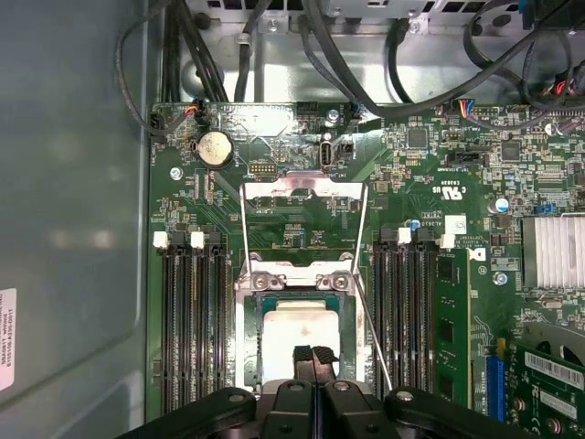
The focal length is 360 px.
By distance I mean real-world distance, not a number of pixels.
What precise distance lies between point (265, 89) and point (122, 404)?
7.97 inches

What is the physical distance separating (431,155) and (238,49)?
143mm

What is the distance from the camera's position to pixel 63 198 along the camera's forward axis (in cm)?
13.8

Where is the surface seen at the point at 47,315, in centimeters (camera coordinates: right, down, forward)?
(-8.7, 3.3, 12.9)

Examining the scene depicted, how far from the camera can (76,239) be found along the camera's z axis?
0.483 feet

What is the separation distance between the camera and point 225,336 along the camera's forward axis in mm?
212

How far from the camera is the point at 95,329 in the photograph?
0.530 ft

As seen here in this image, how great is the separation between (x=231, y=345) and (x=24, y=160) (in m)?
0.142

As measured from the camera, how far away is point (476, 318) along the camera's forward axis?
216 millimetres

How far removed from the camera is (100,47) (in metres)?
0.165

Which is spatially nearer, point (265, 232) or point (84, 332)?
point (84, 332)

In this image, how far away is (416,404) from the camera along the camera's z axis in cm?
10.2

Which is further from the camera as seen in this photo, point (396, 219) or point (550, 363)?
point (396, 219)

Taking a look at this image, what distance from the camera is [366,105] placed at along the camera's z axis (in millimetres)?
198

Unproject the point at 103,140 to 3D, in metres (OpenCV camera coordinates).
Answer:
(-0.088, -0.039, 0.169)

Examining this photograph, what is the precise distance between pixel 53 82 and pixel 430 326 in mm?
217

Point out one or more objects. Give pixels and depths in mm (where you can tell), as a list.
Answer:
- cpu cover [302,189]: 217 mm
- thin lever wire [382,362]

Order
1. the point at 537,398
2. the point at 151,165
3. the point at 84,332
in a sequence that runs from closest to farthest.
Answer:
the point at 84,332 < the point at 537,398 < the point at 151,165
